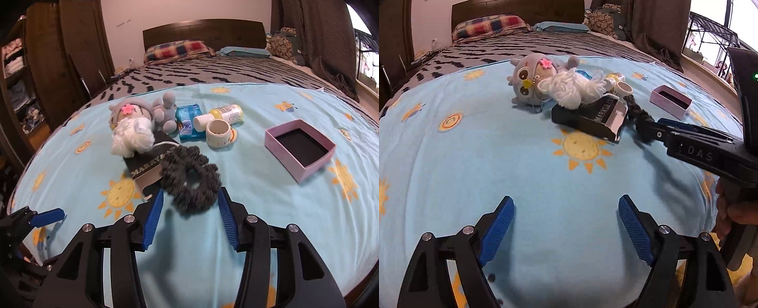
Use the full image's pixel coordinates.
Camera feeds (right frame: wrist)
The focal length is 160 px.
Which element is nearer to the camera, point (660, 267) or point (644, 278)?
point (660, 267)

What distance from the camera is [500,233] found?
0.274 feet

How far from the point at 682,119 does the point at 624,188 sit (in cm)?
20.8

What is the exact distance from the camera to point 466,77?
0.307 meters

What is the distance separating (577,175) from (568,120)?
0.240ft

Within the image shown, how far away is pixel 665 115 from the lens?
24.1 cm

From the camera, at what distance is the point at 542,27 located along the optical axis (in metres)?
1.121

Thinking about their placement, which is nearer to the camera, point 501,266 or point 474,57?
point 501,266

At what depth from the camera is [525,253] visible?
96 millimetres

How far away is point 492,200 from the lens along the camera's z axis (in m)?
0.120

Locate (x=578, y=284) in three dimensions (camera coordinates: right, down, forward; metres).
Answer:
(0.007, 0.093, 0.086)

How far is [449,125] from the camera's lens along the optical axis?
0.179 metres

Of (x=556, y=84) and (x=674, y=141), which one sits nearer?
(x=674, y=141)

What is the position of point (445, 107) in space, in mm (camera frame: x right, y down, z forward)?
(-218, -84, 213)

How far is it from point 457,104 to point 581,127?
0.701ft

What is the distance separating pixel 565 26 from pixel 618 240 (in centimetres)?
166.7

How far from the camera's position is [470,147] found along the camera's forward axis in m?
0.156
